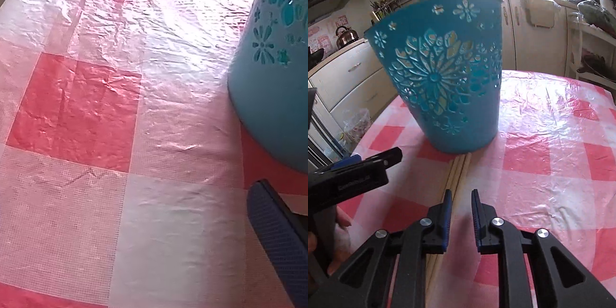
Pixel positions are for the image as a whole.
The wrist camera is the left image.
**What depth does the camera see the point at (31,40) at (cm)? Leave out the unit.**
15.3

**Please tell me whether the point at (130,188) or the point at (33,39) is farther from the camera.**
point at (33,39)

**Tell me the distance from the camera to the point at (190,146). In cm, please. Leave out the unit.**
14.9

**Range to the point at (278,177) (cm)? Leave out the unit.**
15.2

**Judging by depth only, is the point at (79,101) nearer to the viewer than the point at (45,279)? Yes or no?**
No.

